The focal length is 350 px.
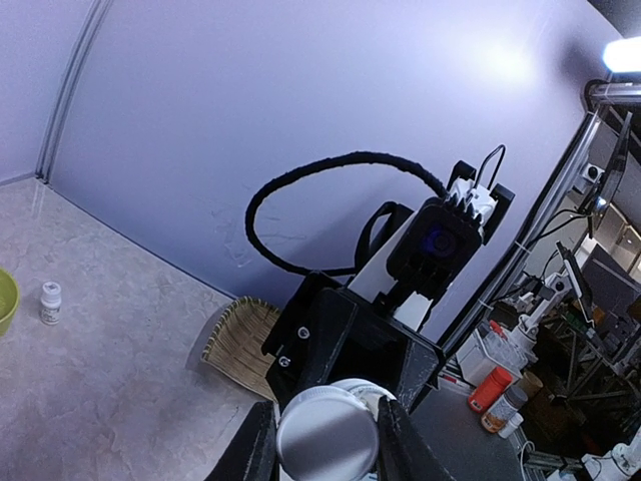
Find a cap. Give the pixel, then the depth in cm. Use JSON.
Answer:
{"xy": [326, 436], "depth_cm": 8.5}

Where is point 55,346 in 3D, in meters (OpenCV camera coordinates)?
(-0.326, 0.129, 0.335)

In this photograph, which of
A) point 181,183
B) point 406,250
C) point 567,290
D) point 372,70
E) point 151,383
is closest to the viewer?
point 406,250

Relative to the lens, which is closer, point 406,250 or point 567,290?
point 406,250

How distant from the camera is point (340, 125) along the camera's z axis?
621 millimetres

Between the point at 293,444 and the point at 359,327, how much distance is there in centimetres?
10.9

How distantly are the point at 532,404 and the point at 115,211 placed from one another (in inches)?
130.43

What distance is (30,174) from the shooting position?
0.604 m

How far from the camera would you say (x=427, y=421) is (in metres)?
0.587

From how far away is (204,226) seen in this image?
2.278 ft

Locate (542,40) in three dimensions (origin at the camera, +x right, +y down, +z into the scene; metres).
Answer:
(0.447, -0.405, 0.539)

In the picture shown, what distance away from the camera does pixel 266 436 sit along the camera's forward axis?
80mm

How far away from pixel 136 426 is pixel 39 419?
0.112 meters

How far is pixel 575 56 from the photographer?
21.26 inches

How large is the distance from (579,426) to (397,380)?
356.5 centimetres

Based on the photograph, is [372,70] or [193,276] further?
[193,276]

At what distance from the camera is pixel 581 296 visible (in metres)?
0.555

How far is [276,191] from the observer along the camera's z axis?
2.180ft
